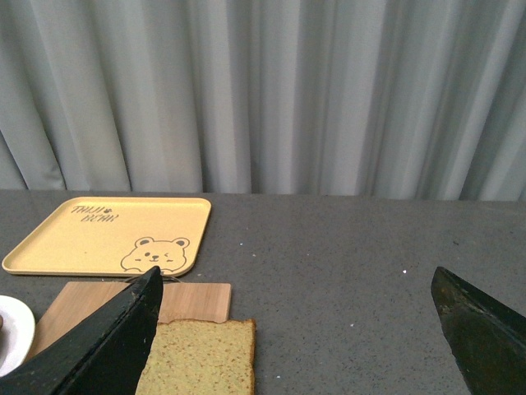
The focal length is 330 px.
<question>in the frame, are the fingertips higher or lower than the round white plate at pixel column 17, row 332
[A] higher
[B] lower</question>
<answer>[A] higher</answer>
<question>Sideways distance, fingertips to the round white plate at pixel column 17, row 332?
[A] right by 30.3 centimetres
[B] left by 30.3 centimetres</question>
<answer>[B] left by 30.3 centimetres</answer>
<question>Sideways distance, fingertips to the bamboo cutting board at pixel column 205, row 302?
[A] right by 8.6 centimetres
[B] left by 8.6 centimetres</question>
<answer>[B] left by 8.6 centimetres</answer>
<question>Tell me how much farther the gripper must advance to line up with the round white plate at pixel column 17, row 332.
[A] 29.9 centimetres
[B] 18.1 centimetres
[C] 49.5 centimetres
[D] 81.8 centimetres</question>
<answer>[B] 18.1 centimetres</answer>
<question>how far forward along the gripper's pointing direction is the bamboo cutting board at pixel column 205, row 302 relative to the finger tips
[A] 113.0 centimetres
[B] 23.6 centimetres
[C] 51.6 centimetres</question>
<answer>[B] 23.6 centimetres</answer>
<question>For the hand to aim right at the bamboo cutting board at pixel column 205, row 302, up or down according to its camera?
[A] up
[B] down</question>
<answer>[B] down</answer>
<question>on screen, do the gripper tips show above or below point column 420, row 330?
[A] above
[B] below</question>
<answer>[A] above</answer>
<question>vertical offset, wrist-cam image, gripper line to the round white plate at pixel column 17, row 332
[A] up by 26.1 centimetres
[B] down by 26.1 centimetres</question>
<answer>[B] down by 26.1 centimetres</answer>
